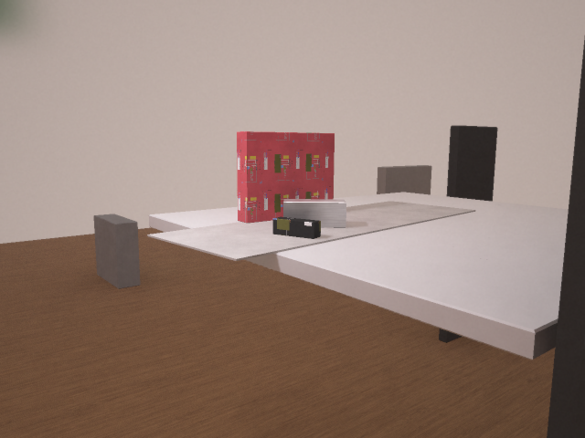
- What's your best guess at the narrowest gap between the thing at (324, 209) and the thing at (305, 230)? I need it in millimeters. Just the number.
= 46
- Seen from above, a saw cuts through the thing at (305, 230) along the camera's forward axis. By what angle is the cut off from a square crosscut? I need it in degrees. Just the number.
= 31
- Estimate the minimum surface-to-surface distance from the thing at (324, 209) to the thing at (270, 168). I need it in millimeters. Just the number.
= 39
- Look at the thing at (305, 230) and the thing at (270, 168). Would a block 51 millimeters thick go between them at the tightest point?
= Yes.
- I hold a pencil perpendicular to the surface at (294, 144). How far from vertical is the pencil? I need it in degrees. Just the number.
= 90
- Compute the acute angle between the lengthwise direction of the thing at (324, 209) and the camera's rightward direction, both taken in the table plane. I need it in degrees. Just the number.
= 1
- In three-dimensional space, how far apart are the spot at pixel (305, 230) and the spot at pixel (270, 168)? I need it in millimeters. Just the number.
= 203
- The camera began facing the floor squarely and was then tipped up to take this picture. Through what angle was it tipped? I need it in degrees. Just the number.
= 81
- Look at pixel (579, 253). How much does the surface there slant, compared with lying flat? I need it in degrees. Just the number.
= 90
